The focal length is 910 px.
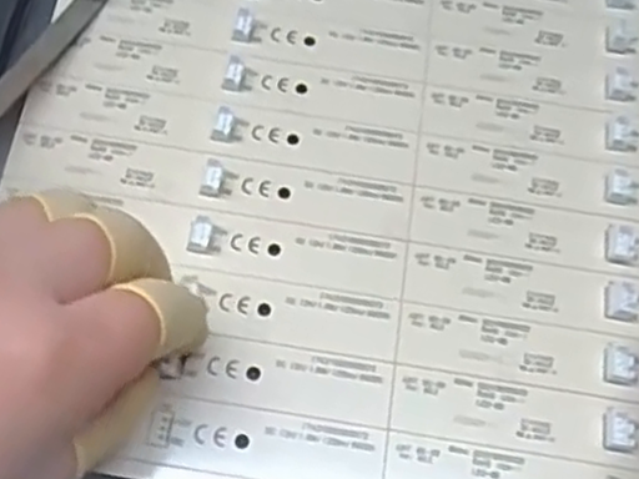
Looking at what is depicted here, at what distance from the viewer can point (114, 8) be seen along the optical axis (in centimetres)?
31.4

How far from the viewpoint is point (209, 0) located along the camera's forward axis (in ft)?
1.050

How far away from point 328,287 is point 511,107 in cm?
9.2

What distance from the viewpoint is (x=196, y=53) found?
0.311 metres

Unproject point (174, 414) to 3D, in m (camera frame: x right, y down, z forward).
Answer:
(-0.042, 0.051, 0.262)

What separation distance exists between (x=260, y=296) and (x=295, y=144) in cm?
5.4

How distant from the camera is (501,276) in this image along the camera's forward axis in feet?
0.946

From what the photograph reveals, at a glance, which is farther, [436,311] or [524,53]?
[524,53]

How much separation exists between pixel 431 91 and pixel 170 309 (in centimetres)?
13.2

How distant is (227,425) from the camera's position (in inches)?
10.34

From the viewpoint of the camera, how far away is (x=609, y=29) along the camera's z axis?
0.328 metres

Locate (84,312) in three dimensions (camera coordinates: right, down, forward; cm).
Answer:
(-5.2, 1.6, 19.9)

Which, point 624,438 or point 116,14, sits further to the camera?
point 116,14

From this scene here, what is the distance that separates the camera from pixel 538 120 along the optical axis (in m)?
0.313

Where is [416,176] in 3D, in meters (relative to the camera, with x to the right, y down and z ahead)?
(0.031, -0.021, 0.300)

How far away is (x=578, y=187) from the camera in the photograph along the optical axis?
0.303 meters

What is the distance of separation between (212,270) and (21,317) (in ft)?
0.316

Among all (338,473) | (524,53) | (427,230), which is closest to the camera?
(338,473)

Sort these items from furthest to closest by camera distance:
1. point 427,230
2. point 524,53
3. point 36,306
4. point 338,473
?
point 524,53
point 427,230
point 338,473
point 36,306

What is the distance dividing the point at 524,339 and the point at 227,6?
15.2 cm

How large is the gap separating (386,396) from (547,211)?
83 mm

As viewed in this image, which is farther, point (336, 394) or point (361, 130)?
point (361, 130)

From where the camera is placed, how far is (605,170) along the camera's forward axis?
30.6 centimetres
